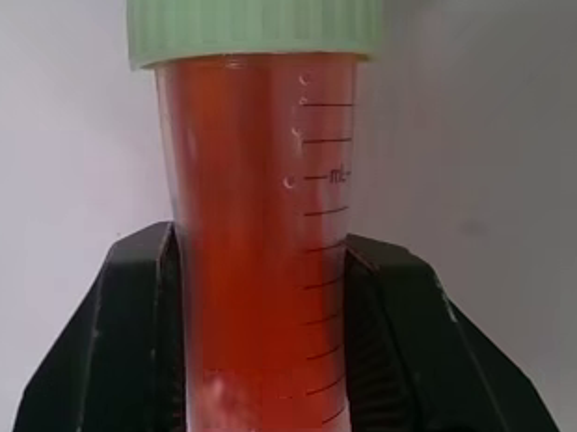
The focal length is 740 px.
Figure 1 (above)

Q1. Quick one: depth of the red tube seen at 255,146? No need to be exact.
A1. 8 centimeters

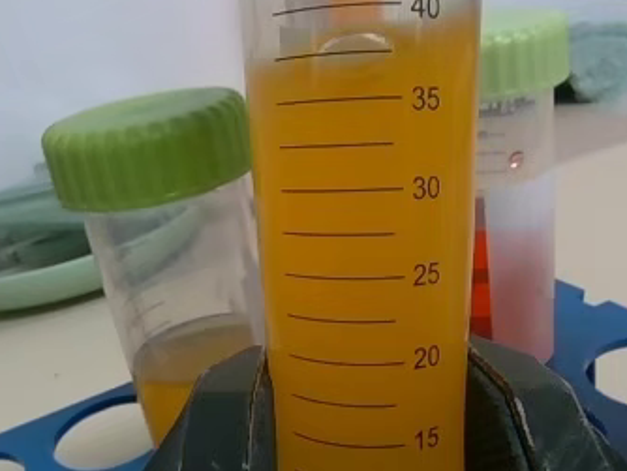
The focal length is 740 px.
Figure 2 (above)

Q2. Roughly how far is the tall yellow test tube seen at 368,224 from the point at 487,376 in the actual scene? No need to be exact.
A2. 2 centimeters

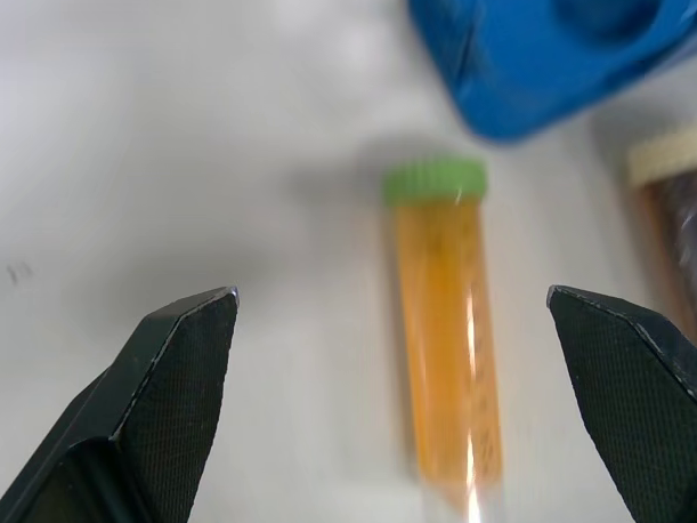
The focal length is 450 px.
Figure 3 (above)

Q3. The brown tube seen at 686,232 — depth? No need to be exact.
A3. 14 centimeters

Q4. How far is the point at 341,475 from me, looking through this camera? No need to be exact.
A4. 16 centimeters

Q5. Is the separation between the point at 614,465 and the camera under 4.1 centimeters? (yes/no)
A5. No

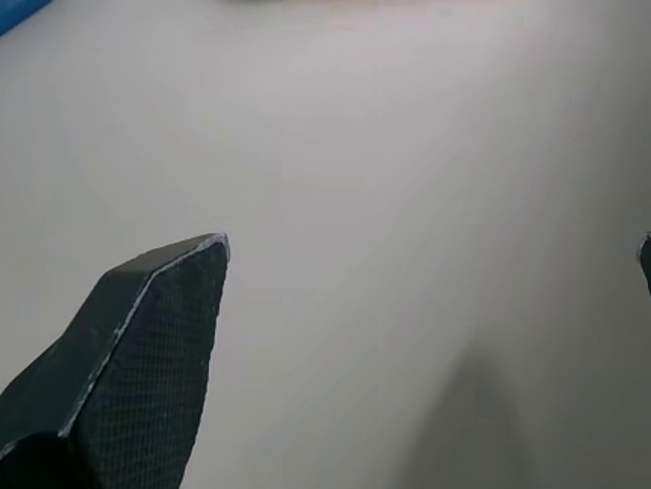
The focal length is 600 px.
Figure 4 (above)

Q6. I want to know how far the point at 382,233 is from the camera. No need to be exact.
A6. 14 centimeters

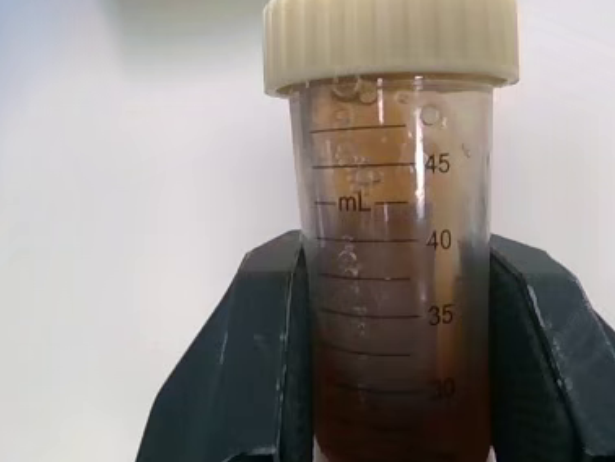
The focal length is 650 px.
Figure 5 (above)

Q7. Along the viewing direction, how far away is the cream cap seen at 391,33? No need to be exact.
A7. 7 centimeters

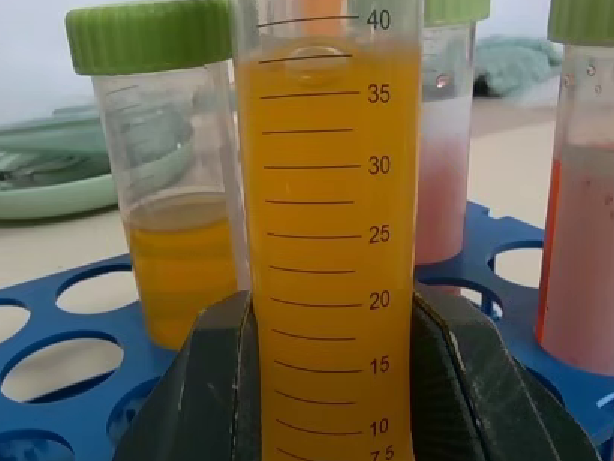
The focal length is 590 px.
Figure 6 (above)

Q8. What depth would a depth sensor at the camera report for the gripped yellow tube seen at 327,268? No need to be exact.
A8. 8 centimeters

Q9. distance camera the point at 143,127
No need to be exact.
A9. 13 centimeters

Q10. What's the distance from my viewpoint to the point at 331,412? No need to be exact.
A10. 9 centimeters

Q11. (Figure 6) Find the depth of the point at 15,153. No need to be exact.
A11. 39 centimeters

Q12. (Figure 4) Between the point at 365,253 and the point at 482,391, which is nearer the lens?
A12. The point at 482,391

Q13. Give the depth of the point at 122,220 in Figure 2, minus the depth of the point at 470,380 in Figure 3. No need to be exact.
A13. -2 centimeters

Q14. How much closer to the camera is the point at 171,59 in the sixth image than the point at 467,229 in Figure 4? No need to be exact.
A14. 2 centimeters

